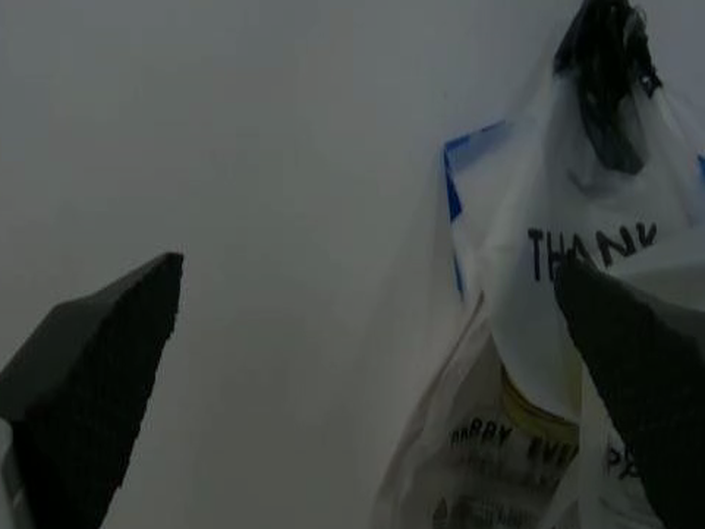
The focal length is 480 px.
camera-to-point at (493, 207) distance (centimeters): 37.9
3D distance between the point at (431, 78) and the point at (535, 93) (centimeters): 9.2
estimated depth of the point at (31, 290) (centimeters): 40.4
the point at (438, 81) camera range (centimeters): 44.1
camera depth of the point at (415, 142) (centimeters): 44.4
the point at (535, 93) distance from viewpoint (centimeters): 43.5
